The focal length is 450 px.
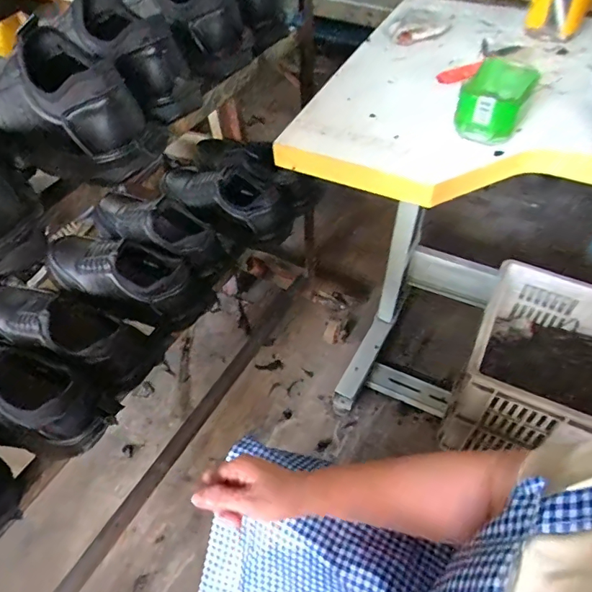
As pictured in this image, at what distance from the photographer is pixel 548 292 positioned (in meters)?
1.036

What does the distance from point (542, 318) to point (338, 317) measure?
1.695 feet

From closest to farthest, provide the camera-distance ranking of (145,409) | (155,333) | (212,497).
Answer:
(212,497)
(155,333)
(145,409)

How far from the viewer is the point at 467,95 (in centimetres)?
54.6

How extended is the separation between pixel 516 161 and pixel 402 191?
154 millimetres

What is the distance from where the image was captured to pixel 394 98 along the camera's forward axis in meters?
0.695

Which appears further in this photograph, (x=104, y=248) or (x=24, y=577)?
(x=24, y=577)

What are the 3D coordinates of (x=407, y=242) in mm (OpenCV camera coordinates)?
(273, -131, 1096)

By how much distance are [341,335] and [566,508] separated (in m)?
1.016

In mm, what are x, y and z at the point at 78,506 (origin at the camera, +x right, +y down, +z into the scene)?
(-505, 490, 1047)

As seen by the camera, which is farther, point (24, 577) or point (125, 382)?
point (24, 577)

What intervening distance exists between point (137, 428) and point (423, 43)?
1.083 m

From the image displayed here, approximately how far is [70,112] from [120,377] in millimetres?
347

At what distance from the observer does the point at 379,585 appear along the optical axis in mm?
466

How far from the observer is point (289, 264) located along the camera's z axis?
129.3cm

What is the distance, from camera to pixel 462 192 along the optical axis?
1.855 ft

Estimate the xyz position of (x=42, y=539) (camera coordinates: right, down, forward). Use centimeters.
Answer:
(-56.8, 54.6, 100.8)

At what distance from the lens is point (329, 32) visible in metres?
1.219

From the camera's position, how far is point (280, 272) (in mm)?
1323

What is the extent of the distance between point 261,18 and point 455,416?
0.833 m

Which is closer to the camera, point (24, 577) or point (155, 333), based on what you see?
point (155, 333)

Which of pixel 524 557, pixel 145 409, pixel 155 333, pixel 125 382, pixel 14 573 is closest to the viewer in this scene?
pixel 524 557

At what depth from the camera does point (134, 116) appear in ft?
1.404
